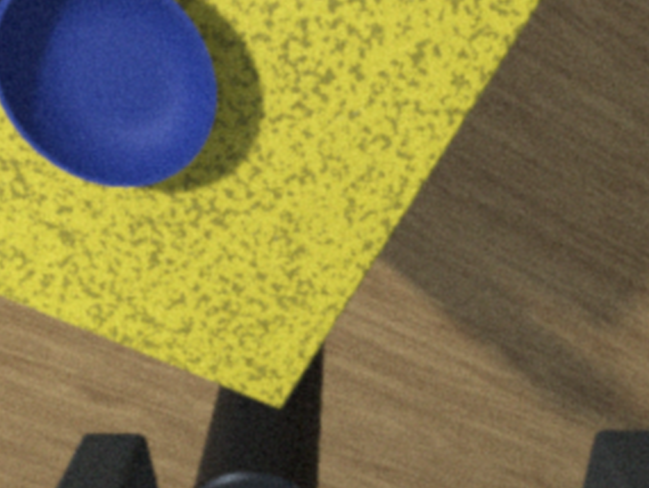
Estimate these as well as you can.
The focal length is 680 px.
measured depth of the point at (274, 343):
41.7 centimeters
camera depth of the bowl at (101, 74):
34.6 centimeters
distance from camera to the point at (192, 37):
32.1 centimeters
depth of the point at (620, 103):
107.7 centimeters
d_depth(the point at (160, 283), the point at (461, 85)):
5.5 centimeters
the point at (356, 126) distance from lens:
35.7 centimeters
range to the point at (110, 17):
33.5 centimeters
